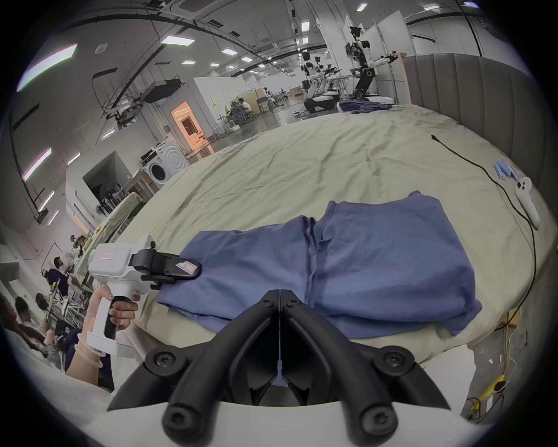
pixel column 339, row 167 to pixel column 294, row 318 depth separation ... 28.5 cm
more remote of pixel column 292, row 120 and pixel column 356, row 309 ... pixel column 292, row 120
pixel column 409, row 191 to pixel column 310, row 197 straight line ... 19.0 cm
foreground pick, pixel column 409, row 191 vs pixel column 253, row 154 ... pixel column 409, row 191
